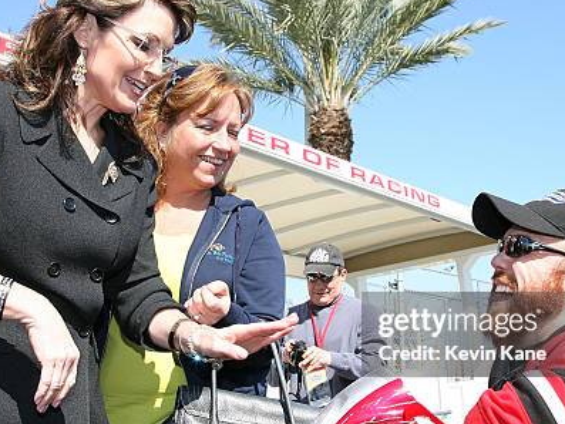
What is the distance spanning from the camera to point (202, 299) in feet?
8.49

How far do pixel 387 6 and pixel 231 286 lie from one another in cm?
1560

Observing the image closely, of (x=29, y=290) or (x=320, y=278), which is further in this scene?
(x=320, y=278)

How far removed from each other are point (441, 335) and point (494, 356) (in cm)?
21

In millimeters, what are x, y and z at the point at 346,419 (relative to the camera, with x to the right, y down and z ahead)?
(163, 528, 2403)

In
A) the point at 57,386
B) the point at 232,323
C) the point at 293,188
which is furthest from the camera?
the point at 293,188

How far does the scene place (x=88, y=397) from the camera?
7.23 feet

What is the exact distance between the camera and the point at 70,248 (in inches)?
82.2

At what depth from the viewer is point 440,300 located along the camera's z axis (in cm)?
235

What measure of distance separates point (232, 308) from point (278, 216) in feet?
30.3

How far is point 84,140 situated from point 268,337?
70cm

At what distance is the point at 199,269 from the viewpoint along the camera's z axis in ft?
9.72

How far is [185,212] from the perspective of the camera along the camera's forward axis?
10.7 feet

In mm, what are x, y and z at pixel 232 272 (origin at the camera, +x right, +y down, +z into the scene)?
(-158, 192, 3003)

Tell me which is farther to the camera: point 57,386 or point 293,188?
point 293,188

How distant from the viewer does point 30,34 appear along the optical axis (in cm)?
231

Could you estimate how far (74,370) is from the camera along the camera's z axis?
192cm

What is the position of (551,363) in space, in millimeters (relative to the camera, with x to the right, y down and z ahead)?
(645, 364, 2264)

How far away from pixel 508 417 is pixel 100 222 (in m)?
1.03

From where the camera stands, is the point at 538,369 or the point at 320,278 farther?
the point at 320,278

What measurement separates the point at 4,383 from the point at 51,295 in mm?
212

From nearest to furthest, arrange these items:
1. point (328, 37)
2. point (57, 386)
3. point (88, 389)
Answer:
point (57, 386)
point (88, 389)
point (328, 37)

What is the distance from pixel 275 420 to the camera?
263 cm
